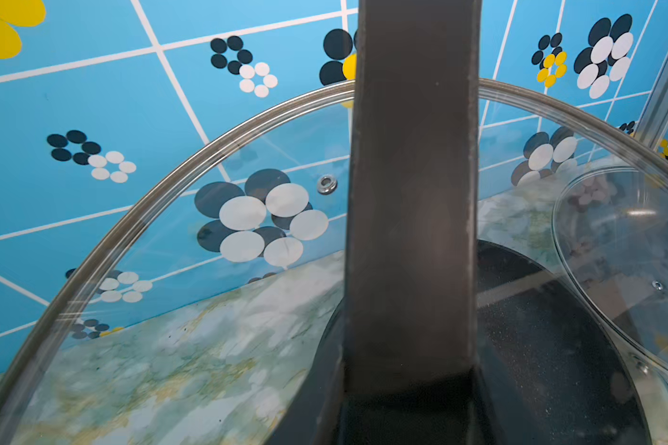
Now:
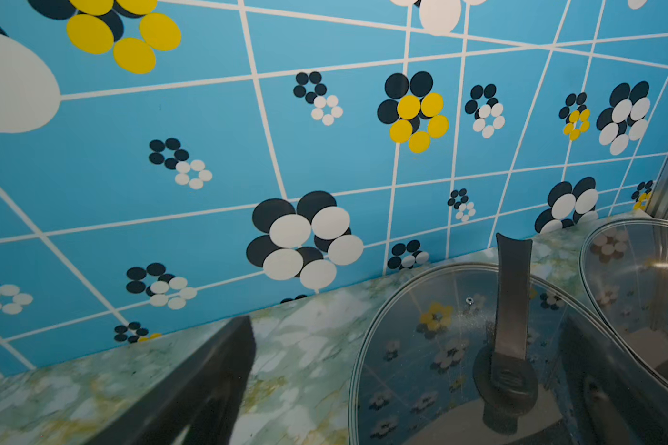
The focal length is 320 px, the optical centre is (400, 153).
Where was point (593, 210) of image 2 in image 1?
[571, 158]
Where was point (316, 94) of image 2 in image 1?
[241, 63]
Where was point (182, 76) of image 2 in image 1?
[62, 57]
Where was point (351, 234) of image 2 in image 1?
[312, 209]
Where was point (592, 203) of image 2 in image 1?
[571, 151]
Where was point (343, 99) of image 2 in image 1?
[275, 65]
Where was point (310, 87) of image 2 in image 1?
[231, 55]
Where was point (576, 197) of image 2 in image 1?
[553, 146]
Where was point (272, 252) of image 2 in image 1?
[227, 236]
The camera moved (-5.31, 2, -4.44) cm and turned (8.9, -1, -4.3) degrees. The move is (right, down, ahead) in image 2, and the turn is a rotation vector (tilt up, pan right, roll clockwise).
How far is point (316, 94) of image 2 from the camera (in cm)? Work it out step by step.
Same point in image 1: (241, 63)
Lens distortion: small
Corrected for the turn = (241, 63) rotated by (-8.9, 1, 4.3) degrees = (258, 104)
Shift in x = 258 - 316 = -58 px
Pixels from centre = 258 - 400 = -142 px
Depth = (focal length * move right - pixels from centre * move ahead) / shift = (320 * (-5.31) - (-142) * (-4.44)) / (-58) = (-1699.2 - 630.48) / (-58) = -2329.68 / (-58) = 40.2 cm
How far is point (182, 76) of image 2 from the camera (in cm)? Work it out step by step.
Same point in image 1: (62, 57)
Lens distortion: small
Corrected for the turn = (62, 57) rotated by (-8.9, 1, 4.3) degrees = (92, 87)
Shift in x = 92 - 182 = -90 px
Pixels from centre = 92 - 400 = -308 px
Depth = (focal length * move right - pixels from centre * move ahead) / shift = (320 * (-5.31) - (-308) * (-4.44)) / (-90) = (-1699.2 - 1367.52) / (-90) = -3066.72 / (-90) = 34.1 cm
